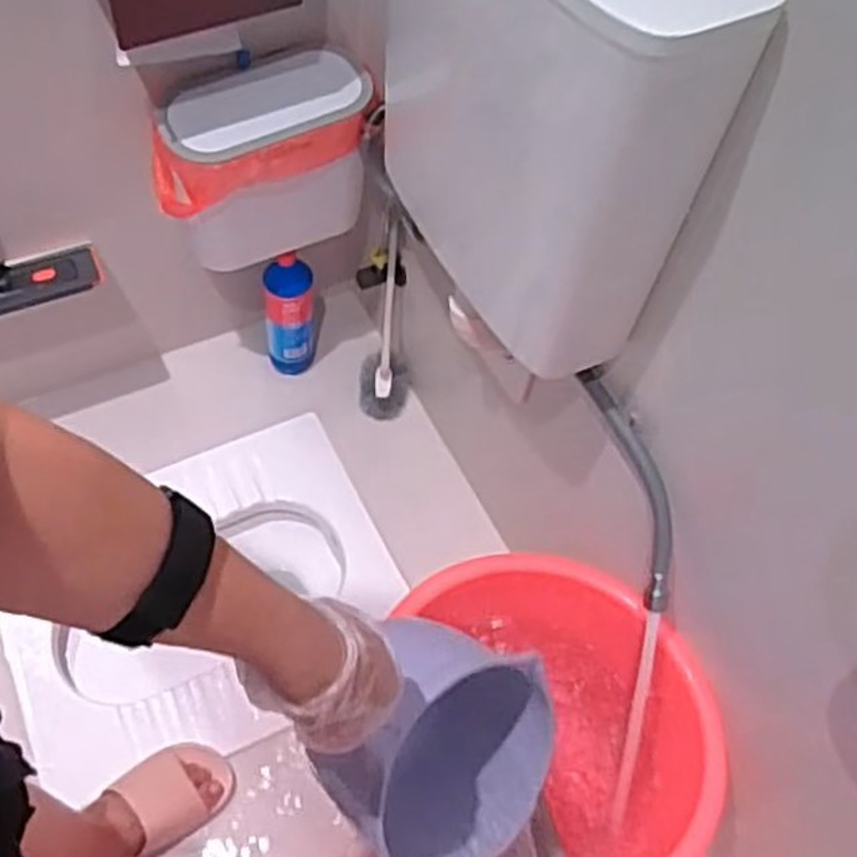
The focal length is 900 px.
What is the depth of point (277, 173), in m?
1.104
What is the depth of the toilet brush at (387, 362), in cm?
138.0
